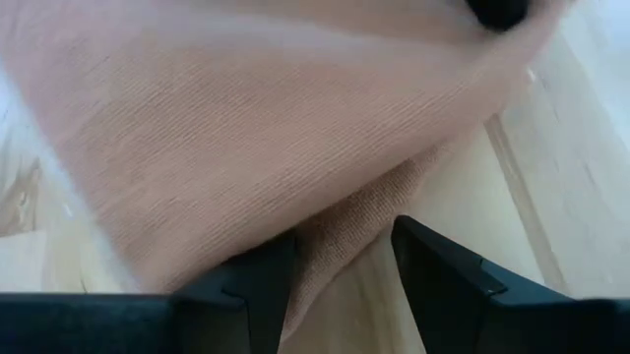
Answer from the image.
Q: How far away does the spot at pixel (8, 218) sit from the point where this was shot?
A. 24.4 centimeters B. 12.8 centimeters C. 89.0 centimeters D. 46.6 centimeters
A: B
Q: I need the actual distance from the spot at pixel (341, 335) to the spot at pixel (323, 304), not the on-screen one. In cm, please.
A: 1.1 centimeters.
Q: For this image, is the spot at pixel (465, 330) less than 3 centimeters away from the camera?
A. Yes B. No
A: B
